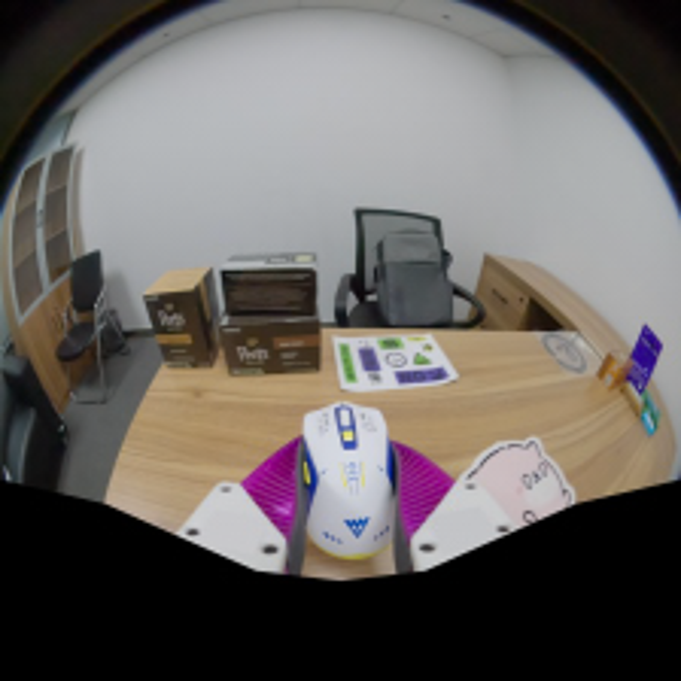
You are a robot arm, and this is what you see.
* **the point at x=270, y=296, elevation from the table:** 13.0 cm
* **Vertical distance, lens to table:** 29.0 cm
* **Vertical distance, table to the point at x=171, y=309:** 11.8 cm
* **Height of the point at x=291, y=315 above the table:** 10.1 cm
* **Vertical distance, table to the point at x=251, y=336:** 7.7 cm
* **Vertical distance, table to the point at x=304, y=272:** 16.4 cm
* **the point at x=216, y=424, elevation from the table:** 0.0 cm
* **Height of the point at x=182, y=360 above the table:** 2.0 cm
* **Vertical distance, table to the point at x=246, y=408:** 0.0 cm
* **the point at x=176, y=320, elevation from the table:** 9.9 cm
